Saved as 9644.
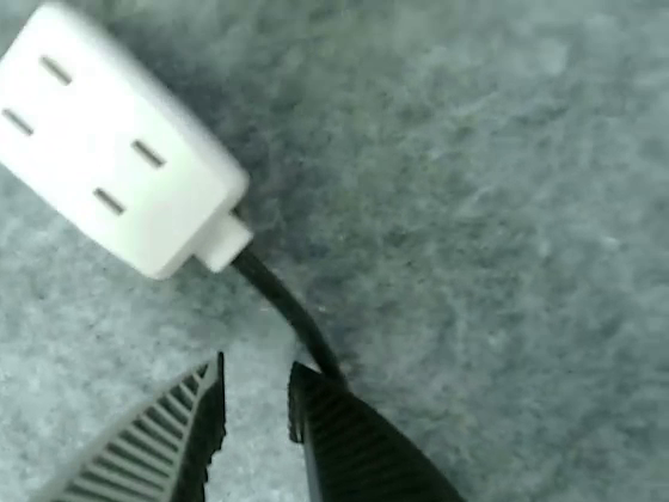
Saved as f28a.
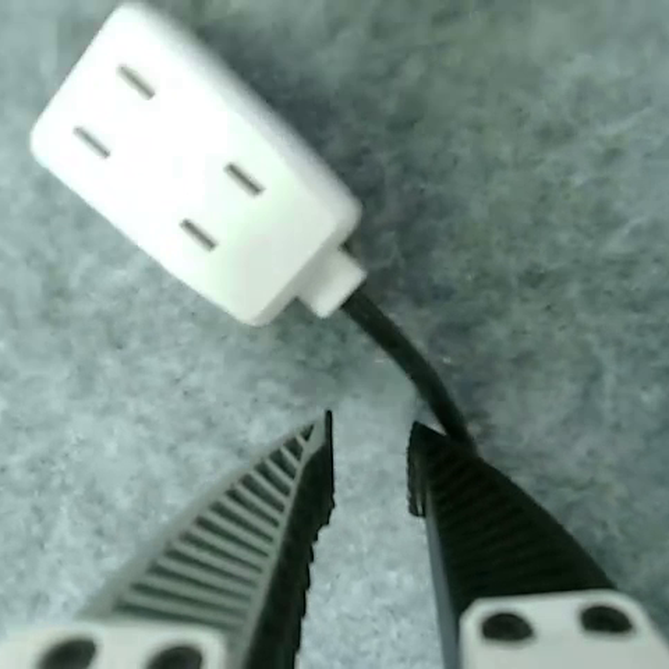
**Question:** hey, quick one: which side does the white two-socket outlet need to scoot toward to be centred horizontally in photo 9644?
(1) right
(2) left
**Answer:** (1) right

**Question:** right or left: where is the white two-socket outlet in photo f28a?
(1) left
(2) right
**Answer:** (1) left

